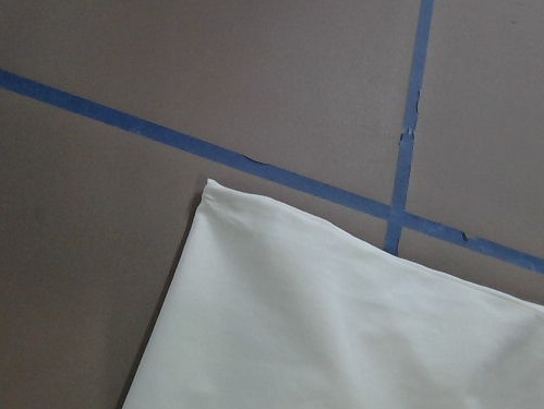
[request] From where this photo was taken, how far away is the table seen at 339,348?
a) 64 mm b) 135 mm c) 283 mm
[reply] c
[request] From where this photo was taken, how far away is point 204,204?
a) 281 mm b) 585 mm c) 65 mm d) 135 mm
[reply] a
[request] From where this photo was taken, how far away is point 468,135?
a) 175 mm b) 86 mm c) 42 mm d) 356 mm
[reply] d
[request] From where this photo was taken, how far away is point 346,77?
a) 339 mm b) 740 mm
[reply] a
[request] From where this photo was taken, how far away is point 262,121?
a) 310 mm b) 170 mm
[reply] a
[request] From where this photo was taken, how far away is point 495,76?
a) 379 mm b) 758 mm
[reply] a
